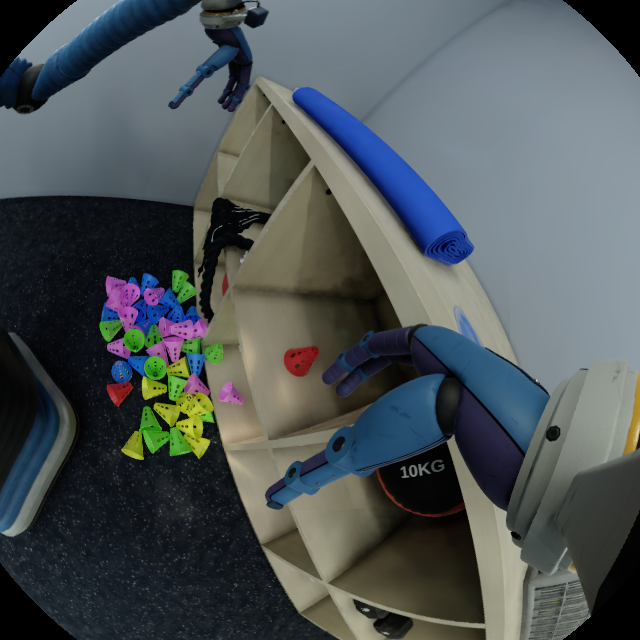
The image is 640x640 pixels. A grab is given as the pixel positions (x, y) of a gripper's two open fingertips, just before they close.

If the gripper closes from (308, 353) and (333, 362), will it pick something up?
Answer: No

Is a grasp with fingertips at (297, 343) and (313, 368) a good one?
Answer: Yes

